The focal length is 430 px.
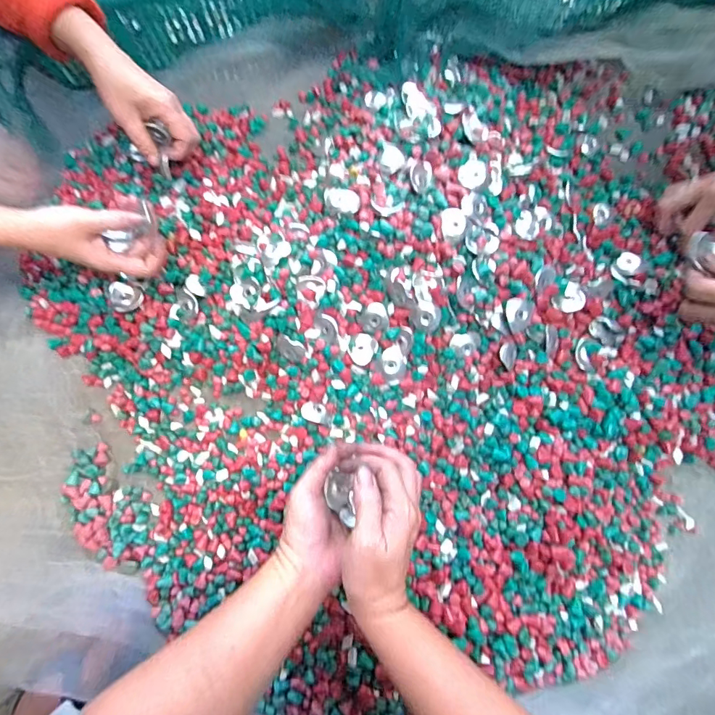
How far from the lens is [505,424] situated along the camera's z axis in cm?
49.8

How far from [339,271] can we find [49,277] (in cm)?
36.6

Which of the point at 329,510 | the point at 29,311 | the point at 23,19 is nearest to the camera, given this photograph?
the point at 329,510

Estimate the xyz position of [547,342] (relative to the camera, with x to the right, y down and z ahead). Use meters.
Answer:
(0.219, -0.017, 0.502)

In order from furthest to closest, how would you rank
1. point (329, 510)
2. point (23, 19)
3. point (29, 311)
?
1. point (29, 311)
2. point (23, 19)
3. point (329, 510)

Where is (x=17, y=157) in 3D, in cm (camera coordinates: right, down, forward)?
(-43.3, -25.5, 55.3)

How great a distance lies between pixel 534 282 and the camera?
49.7 cm

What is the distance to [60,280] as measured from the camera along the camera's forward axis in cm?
54.0

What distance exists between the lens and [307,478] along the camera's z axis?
1.261 feet

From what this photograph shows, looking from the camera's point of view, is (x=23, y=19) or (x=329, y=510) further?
(x=23, y=19)

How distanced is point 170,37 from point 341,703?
2.649 ft

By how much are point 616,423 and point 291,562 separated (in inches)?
15.45

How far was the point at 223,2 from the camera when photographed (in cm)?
54.8

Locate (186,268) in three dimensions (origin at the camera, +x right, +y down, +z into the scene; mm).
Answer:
(-209, -109, 532)

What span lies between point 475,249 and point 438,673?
0.39 metres

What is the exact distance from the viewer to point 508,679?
0.45 meters

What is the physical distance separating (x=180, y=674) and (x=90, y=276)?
1.456 ft

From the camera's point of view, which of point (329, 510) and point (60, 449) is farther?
point (60, 449)

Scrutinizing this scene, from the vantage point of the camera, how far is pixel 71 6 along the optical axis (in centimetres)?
43.7

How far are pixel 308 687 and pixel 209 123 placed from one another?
26.90 inches

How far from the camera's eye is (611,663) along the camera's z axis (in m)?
0.46

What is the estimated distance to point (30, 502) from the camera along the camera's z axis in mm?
501

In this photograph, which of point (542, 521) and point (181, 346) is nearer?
point (542, 521)
